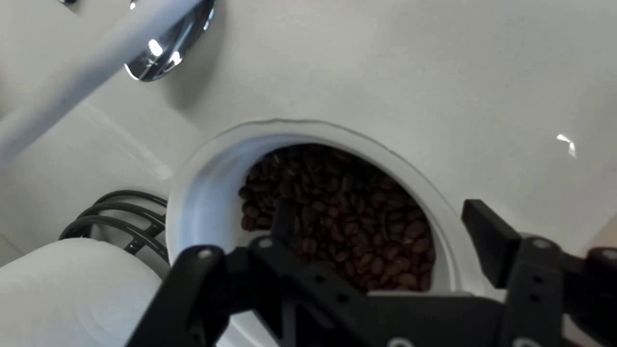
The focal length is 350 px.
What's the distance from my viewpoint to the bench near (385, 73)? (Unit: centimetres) roughly 17 cm
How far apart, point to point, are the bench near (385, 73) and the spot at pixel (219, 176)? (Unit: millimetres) roughly 101 mm
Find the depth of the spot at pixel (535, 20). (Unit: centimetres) roughly 15 cm
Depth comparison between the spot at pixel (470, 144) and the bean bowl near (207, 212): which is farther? the bean bowl near (207, 212)
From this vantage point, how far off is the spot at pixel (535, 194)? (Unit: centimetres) roughly 16 cm
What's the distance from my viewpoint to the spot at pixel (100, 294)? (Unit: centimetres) roughly 19 cm
